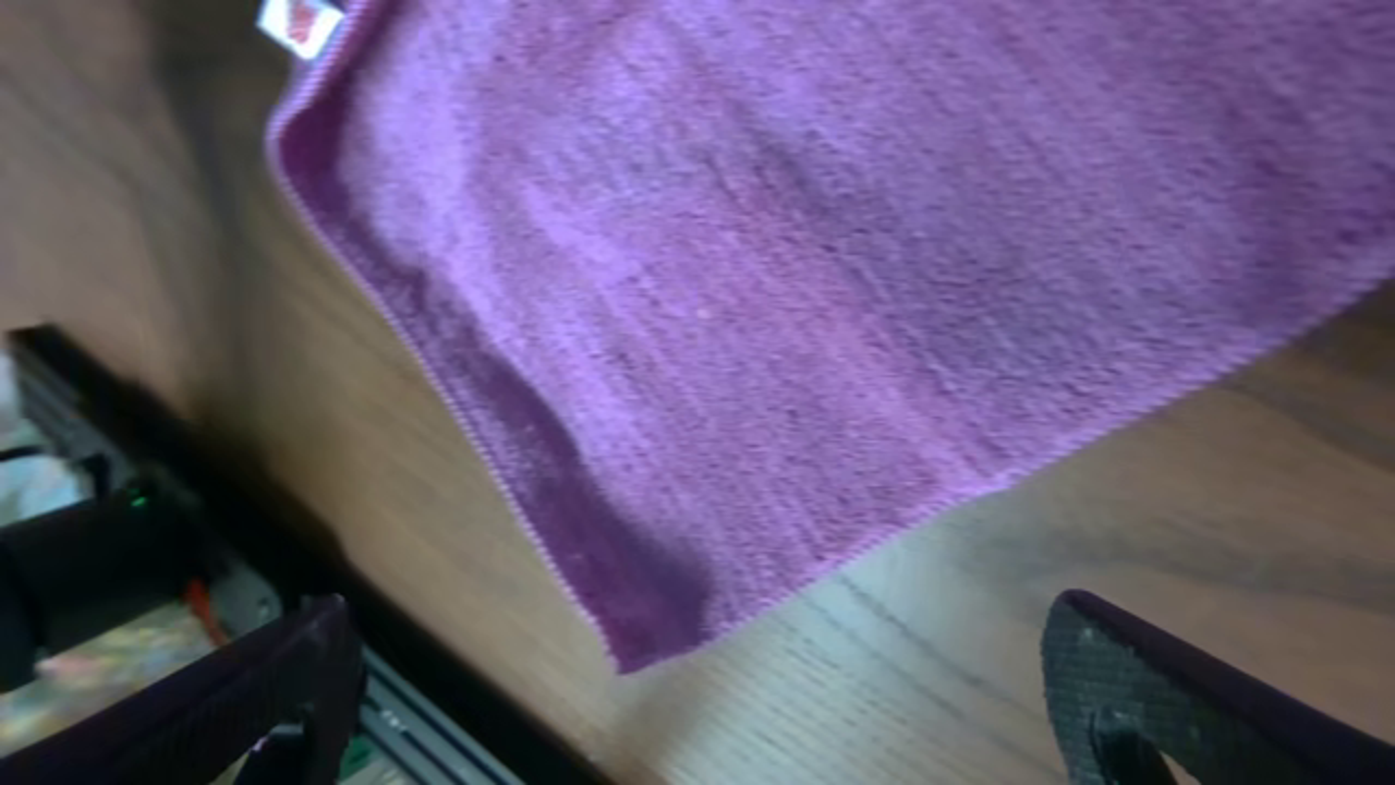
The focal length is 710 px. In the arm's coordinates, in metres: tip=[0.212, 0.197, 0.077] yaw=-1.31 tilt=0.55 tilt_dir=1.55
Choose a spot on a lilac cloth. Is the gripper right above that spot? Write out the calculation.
Lilac cloth: pixel (792, 254)
Where the gripper would land: (884, 447)
Error right in the picture ~ -0.026 m
Error up in the picture ~ 0.044 m
Picture right, in the arm's axes = (cos(yaw), sin(yaw)) = (cos(-1.31), sin(-1.31)) = (0.258, -0.966)
Picture up, in the arm's axes = (-sin(yaw), cos(yaw)) = (0.966, 0.258)
Move = error right * picture right + error up * picture up = -0.026 * (0.258, -0.966) + 0.044 * (0.966, 0.258) = (0.036, 0.036) m
Goal = tip + move = (0.212, 0.197) + (0.036, 0.036) = (0.248, 0.233) m
Length of the move = sqrt(0.036**2 + 0.036**2) = 0.051 m
Lined up (within 0.02 m)? 0.051 >= 0.02, so no
